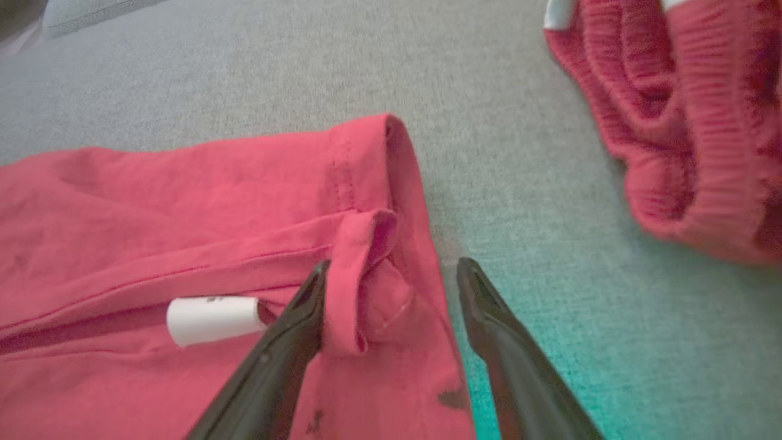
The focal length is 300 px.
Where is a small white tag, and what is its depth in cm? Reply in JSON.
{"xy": [211, 318], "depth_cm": 8.8}
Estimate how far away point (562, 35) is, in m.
0.132
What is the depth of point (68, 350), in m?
0.098
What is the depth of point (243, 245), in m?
0.099
